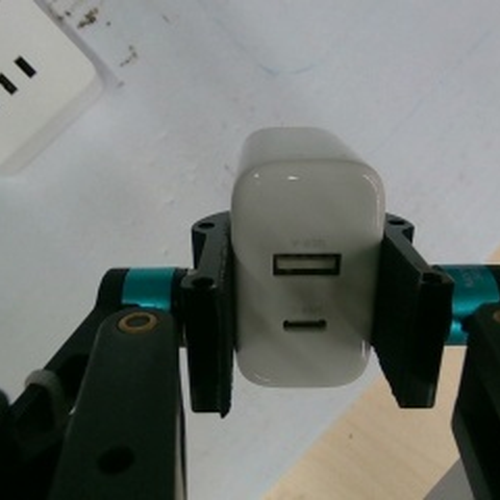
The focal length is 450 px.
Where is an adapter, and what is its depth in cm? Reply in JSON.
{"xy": [307, 213], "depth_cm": 9.5}
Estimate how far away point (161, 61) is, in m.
0.29
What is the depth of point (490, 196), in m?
0.34
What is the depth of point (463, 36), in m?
0.33
